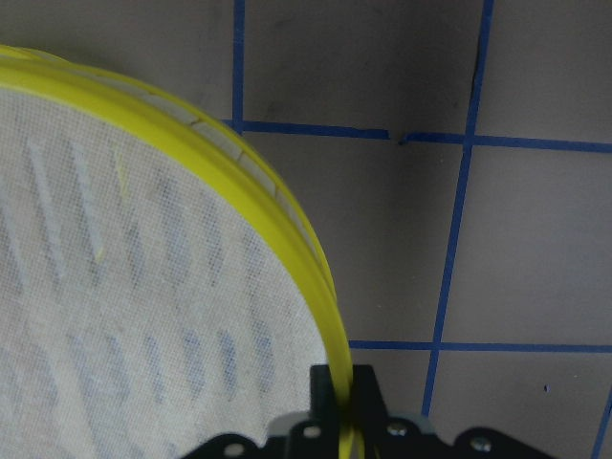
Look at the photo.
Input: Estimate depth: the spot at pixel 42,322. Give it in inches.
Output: Around 9.1in.
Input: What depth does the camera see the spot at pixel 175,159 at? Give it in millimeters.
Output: Its depth is about 127mm.
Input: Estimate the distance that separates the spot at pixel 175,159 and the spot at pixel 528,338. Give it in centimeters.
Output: It comes to 51.5cm.
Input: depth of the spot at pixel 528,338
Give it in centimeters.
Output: The spot at pixel 528,338 sits about 52.2cm away.
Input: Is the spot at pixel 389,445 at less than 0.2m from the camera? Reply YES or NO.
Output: YES
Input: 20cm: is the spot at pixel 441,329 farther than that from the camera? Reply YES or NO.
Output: YES
